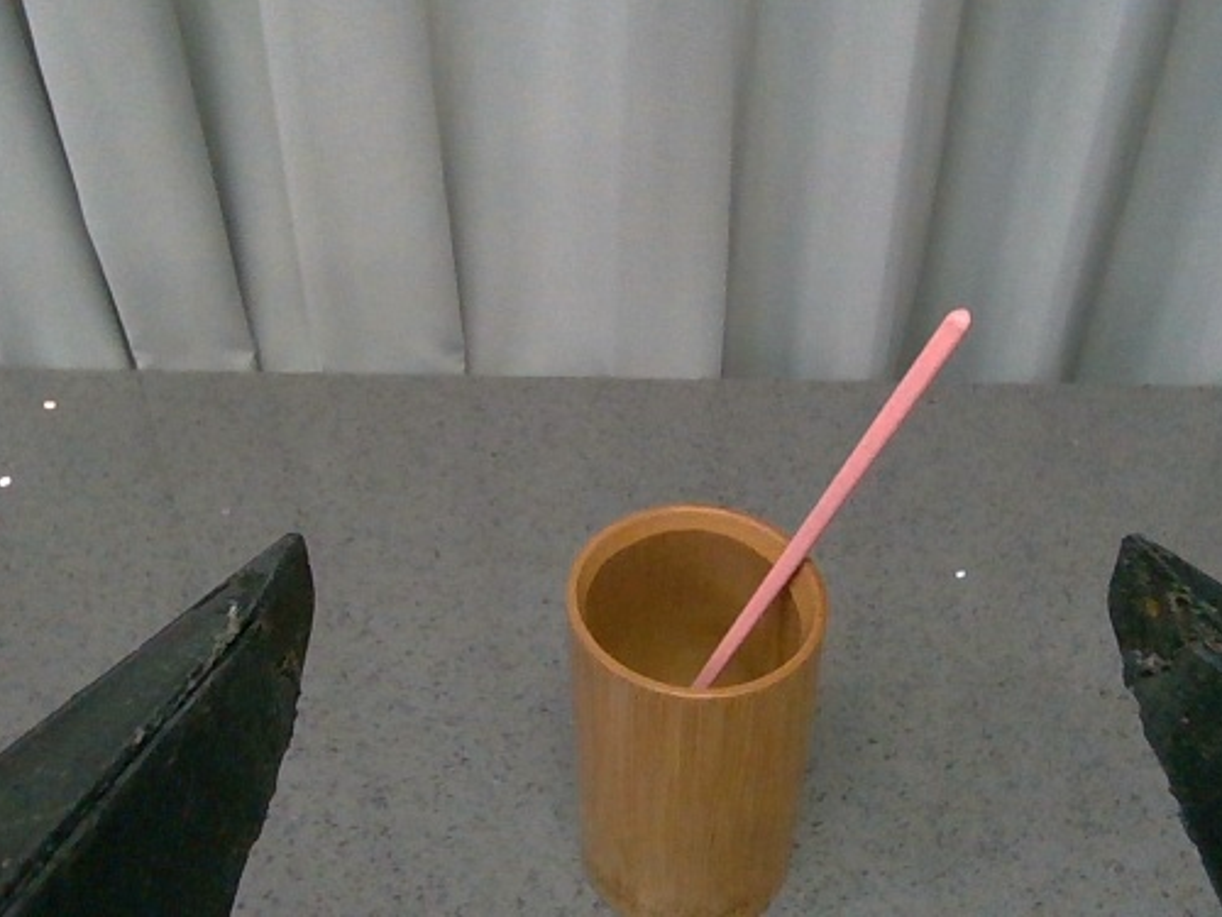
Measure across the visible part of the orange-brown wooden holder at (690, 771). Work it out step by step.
True size ≈ 7.4 cm
Opposite edges: (575, 711), (812, 711)
Size in the image = 812 - 575 = 237 px
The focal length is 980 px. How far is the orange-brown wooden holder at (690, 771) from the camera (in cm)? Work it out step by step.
Distance from the camera = focal length * true size / size in the image = 980 * 7.4 / 237 = 30.6 cm
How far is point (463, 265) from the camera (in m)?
0.639
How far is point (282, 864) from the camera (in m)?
0.362
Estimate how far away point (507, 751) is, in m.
0.404
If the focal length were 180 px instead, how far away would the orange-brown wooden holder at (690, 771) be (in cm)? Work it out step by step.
Distance from the camera = focal length * true size / size in the image = 180 * 7.4 / 237 = 5.6 cm
